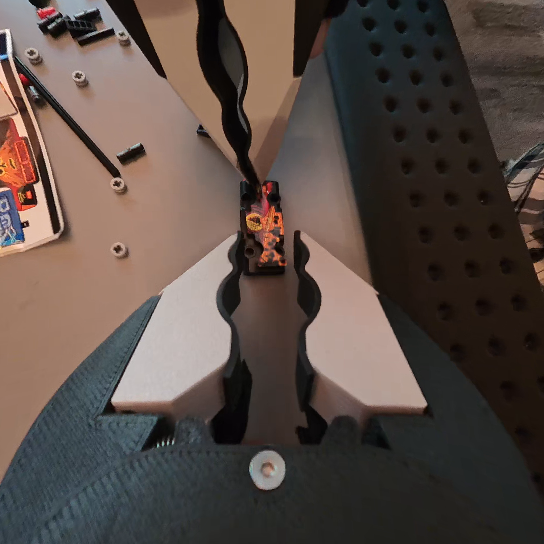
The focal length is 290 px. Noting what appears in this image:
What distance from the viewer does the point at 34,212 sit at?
154 millimetres

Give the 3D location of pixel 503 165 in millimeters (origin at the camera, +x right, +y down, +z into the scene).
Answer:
(297, -137, 375)

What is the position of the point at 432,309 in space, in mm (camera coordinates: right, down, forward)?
(85, 20, 157)

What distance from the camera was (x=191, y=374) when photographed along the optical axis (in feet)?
0.228

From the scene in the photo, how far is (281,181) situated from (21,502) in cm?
17.0

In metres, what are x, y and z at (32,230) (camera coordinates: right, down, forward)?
(-0.126, -0.022, 0.152)

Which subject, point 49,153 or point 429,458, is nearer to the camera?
point 429,458

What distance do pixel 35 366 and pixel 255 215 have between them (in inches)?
5.18

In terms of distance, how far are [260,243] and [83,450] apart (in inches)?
4.80

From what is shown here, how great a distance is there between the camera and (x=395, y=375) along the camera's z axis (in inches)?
2.73

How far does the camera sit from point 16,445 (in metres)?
0.132

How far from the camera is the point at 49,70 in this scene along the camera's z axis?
17.4cm

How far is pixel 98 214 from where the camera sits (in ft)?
0.525

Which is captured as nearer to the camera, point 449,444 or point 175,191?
point 449,444

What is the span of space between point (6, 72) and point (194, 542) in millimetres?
241

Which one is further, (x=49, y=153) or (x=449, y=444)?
(x=49, y=153)

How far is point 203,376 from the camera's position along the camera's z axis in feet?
0.226

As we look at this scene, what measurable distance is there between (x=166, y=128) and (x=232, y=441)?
0.181 m

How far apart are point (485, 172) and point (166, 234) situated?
0.653 feet

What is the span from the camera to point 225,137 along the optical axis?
13.8 centimetres

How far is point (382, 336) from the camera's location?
80mm
